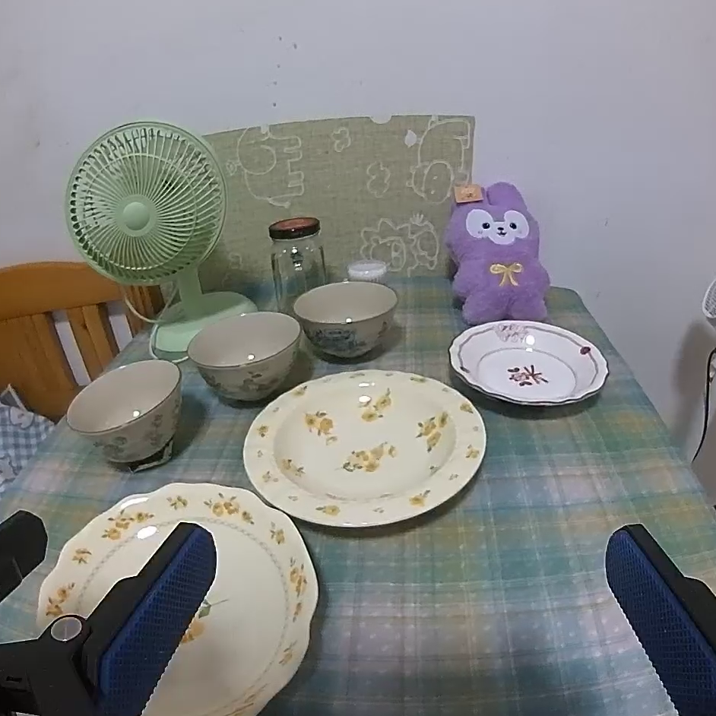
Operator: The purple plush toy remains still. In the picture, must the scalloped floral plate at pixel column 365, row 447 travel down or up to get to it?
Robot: up
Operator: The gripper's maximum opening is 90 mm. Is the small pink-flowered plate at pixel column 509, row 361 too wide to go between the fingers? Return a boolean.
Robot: true
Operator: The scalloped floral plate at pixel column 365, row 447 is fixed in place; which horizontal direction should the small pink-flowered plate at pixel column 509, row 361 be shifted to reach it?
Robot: left
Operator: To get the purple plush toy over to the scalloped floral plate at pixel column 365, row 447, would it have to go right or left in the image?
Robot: left
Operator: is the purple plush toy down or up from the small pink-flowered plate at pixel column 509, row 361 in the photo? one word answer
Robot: up
